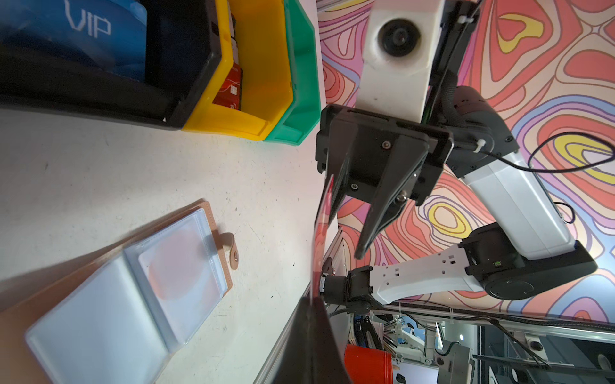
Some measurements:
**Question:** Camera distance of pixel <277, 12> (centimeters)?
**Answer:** I'd estimate 25.3 centimeters.

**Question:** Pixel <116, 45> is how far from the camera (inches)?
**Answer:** 5.6 inches or so.

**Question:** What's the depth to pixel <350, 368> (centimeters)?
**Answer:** Maybe 73.2 centimeters.

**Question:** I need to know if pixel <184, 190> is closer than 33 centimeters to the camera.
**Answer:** Yes

